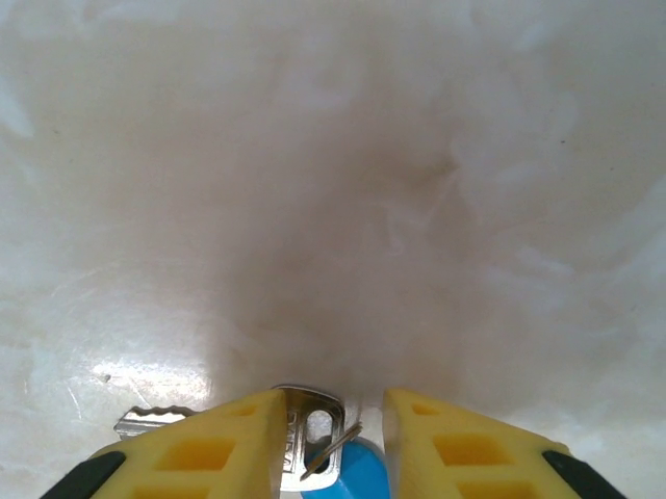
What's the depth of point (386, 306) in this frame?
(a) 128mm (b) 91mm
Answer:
(b) 91mm
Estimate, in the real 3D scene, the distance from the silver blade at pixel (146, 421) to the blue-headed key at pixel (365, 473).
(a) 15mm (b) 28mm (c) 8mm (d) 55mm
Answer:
(d) 55mm
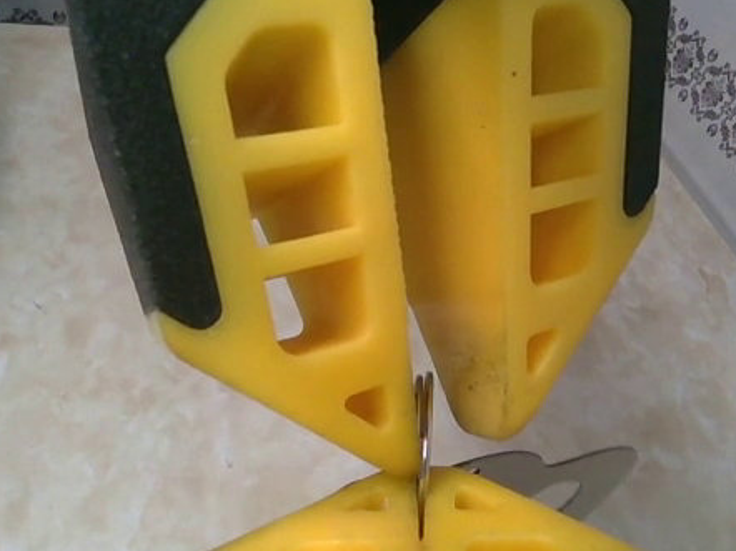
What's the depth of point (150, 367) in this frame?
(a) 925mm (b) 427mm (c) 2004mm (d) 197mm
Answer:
(b) 427mm
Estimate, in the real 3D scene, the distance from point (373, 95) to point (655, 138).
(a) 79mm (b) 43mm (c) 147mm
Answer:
(b) 43mm
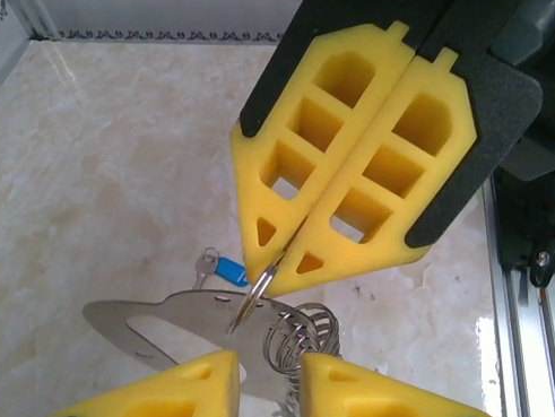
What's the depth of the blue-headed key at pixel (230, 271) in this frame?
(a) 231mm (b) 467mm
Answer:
(b) 467mm
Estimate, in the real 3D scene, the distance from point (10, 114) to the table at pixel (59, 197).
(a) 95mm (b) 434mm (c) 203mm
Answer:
(c) 203mm
